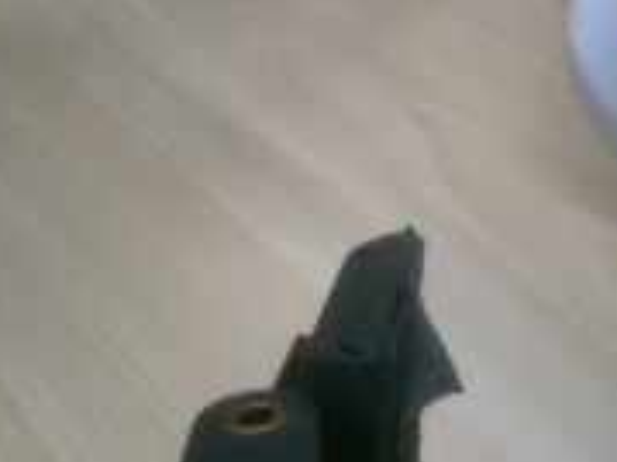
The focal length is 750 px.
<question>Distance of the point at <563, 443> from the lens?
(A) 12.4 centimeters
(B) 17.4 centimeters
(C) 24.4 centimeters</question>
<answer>(B)</answer>
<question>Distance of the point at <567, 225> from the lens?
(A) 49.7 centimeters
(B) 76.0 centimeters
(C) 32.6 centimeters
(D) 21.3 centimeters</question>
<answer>(D)</answer>
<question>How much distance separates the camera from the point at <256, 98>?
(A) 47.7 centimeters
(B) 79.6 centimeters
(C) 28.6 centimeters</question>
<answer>(C)</answer>
